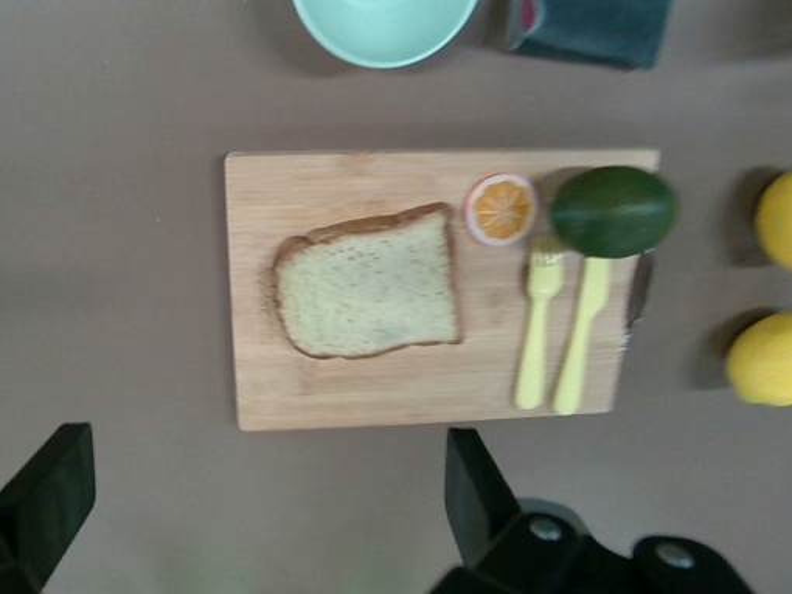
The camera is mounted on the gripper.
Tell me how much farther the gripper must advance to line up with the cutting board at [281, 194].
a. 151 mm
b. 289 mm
b

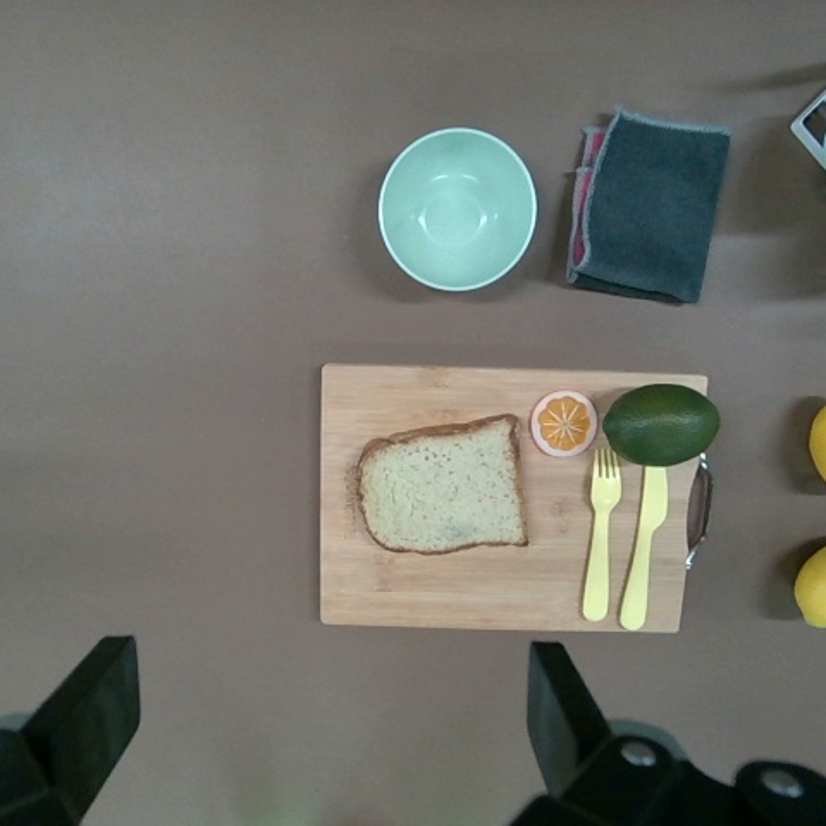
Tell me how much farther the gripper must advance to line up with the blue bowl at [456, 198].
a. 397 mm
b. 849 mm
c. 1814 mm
a

